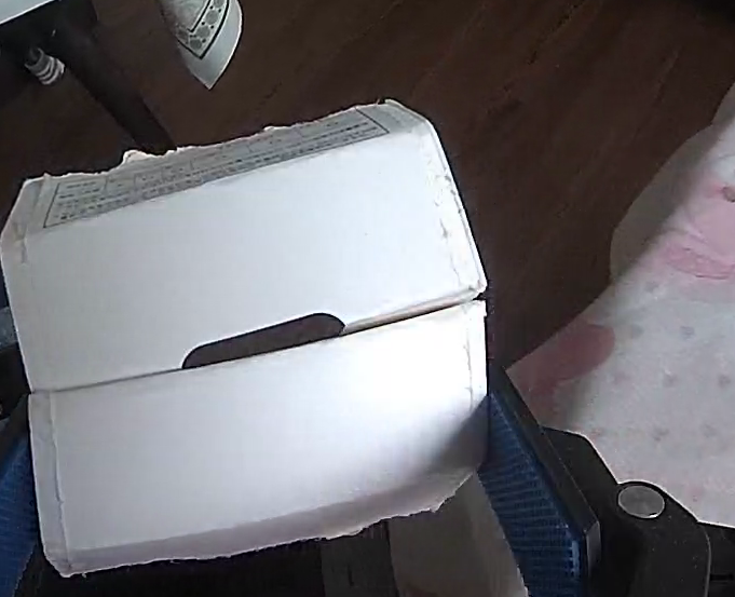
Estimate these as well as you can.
true distance the spot at pixel (734, 73) to the spot at pixel (13, 150)	117.7 cm.
closest between the spot at pixel (734, 73) and the spot at pixel (239, 258)	The spot at pixel (239, 258).
d(the spot at pixel (722, 34), the spot at pixel (456, 341))	107.1 cm.
Euclidean the spot at pixel (239, 258)–the spot at pixel (452, 558)	11.0 cm.
distance from camera to the spot at pixel (13, 150)	97.8 cm.
the spot at pixel (452, 558) camera distance	16.7 cm.
